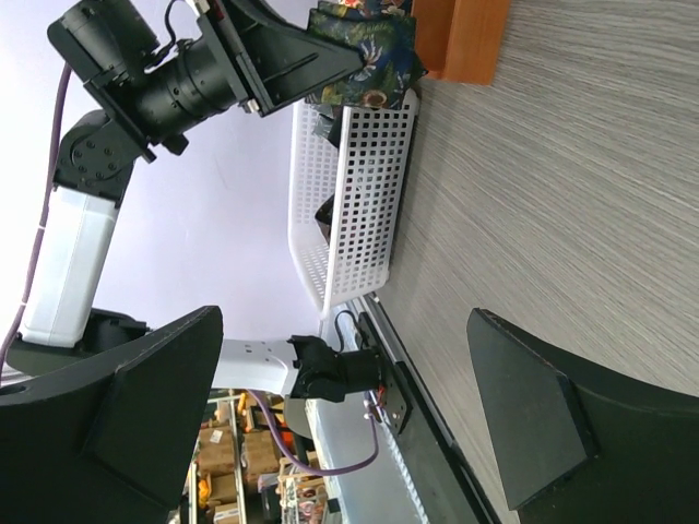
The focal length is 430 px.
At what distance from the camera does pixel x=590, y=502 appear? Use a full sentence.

Seen from the camera, pixel x=590, y=502 lies at a depth of 7.5 centimeters.

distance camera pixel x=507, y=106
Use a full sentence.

From the viewpoint of this photo, pixel x=507, y=106 is 36.4 centimeters away.

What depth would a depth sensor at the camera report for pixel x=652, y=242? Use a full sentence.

From where the picture was taken, pixel x=652, y=242 is about 25.2 centimeters away.

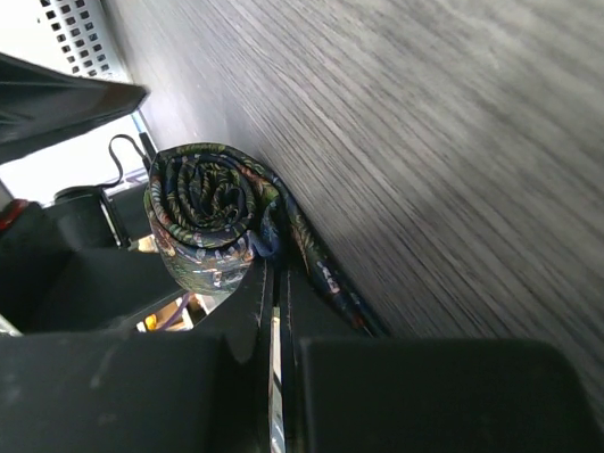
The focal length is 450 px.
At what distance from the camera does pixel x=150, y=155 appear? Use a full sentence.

Seen from the camera, pixel x=150, y=155 lies at a depth of 56.2 centimeters.

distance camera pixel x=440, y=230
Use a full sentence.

From the viewpoint of this photo, pixel x=440, y=230 is 7.3 centimeters away.

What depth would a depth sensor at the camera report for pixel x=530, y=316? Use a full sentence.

From where the picture was taken, pixel x=530, y=316 is about 6.2 centimeters away.

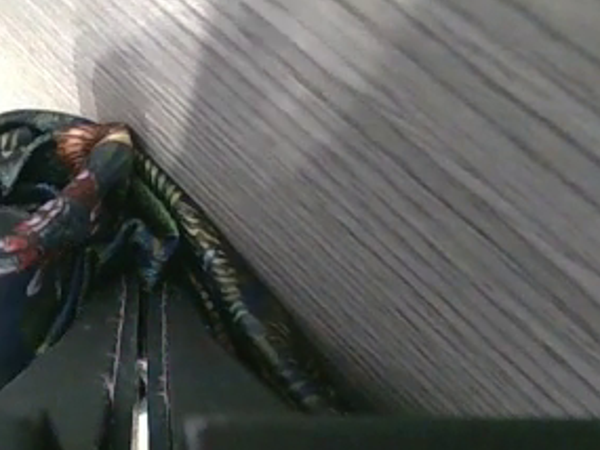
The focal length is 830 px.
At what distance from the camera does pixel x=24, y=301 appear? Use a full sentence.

Seen from the camera, pixel x=24, y=301 lies at a depth of 11.3 centimeters.

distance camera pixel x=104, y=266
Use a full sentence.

From the viewpoint of this photo, pixel x=104, y=266 is 12.7 centimeters away.

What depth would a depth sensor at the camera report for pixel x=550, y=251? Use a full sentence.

From where the picture was taken, pixel x=550, y=251 is about 7.5 centimeters away.

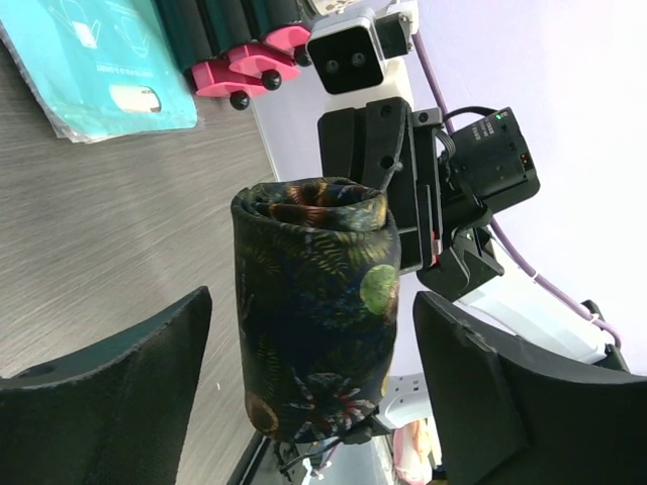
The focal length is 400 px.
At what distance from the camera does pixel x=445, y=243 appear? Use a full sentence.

Seen from the camera, pixel x=445, y=243 lies at a depth of 32.4 centimeters.

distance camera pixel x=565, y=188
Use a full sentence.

From the viewpoint of this photo, pixel x=565, y=188 is 68.4 centimeters away.

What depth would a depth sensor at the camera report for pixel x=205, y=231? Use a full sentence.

From where the picture was taken, pixel x=205, y=231 is about 51.7 centimeters away.

